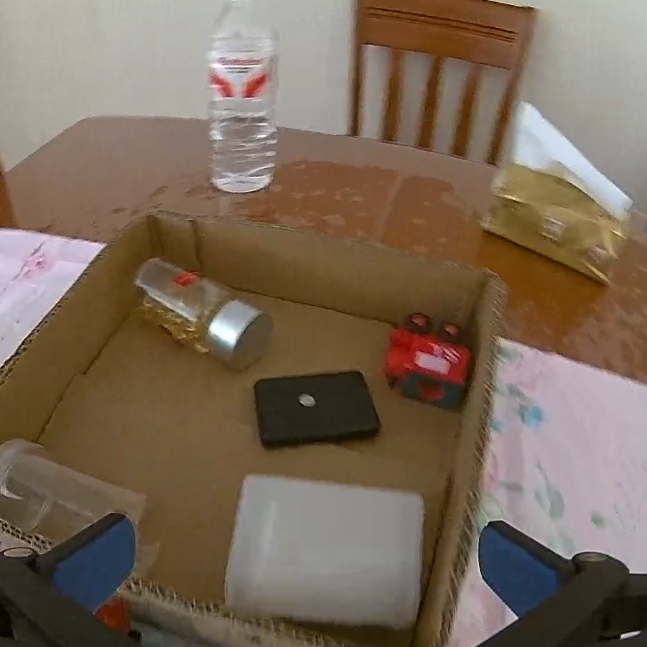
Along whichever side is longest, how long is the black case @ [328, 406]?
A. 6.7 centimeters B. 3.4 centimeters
A.
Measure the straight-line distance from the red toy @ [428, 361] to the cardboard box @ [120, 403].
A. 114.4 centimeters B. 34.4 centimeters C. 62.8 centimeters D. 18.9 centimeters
D.
